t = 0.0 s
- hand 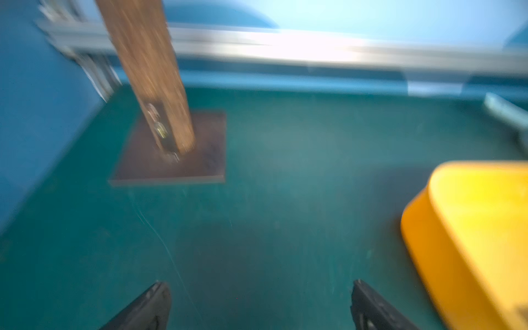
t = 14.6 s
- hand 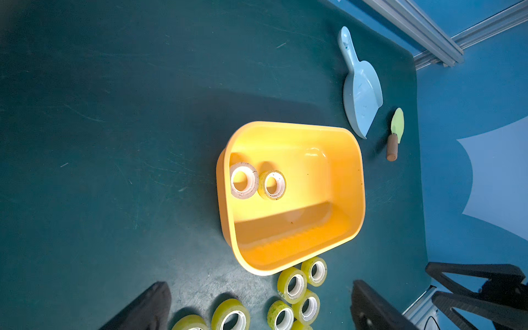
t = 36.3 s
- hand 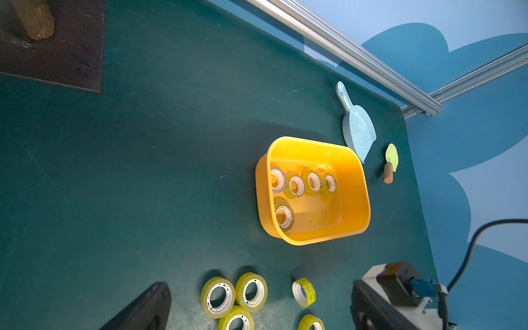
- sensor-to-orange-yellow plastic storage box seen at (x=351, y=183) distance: 402 millimeters
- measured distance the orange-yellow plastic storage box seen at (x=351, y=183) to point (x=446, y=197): 479 millimeters
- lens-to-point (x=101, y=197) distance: 222 millimeters
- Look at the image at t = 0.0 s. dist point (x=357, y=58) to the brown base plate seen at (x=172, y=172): 345 millimeters
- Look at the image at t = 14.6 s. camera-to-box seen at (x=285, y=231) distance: 301 millimeters
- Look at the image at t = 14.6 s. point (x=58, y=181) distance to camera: 171 millimeters
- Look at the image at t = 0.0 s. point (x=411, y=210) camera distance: 193 millimeters
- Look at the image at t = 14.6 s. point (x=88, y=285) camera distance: 179 millimeters
